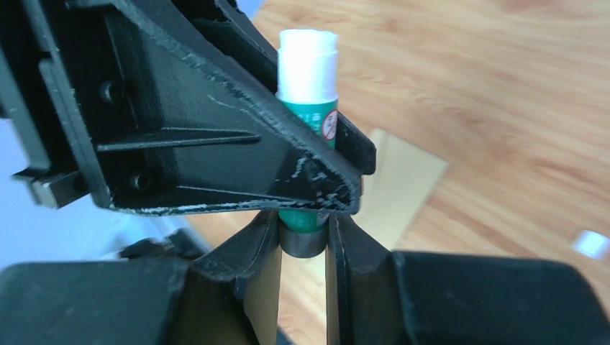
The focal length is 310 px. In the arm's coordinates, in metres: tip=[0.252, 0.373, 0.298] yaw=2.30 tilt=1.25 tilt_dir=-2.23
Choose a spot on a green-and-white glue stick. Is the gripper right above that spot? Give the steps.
Green-and-white glue stick: pixel (308, 61)
Where the gripper would land: (289, 208)
Error right in the picture ≈ 0.044 m
Error up in the picture ≈ 0.025 m
Picture right, in the arm's axes = (cos(yaw), sin(yaw)) = (cos(2.30), sin(2.30)) = (-0.666, 0.746)
Picture up, in the arm's axes = (-sin(yaw), cos(yaw)) = (-0.746, -0.666)
Move = error right × picture right + error up × picture up = 0.044 × (-0.666, 0.746) + 0.025 × (-0.746, -0.666) = (-0.048, 0.016) m
Target = tip + move = (0.252, 0.373) + (-0.048, 0.016) = (0.204, 0.389) m
Length of the move = √((-0.048)² + 0.016²) = 0.051 m
Lined up (within 0.02 m)? 0.051 ≥ 0.02, so no
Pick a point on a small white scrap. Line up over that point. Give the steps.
Small white scrap: pixel (591, 244)
Where the gripper would land: (289, 208)
Error right in the picture ≈ 0.172 m
Error up in the picture ≈ -0.005 m
Picture right, in the arm's axes = (cos(yaw), sin(yaw)) = (cos(2.30), sin(2.30)) = (-0.666, 0.746)
Picture up, in the arm's axes = (-sin(yaw), cos(yaw)) = (-0.746, -0.666)
Move = error right × picture right + error up × picture up = 0.172 × (-0.666, 0.746) + (-0.005) × (-0.746, -0.666) = (-0.111, 0.132) m
Target = tip + move = (0.252, 0.373) + (-0.111, 0.132) = (0.141, 0.505) m
Length of the move = √((-0.111)² + 0.132²) = 0.172 m
Lined up before moving (within 0.02 m)? 0.172 ≥ 0.02, so no
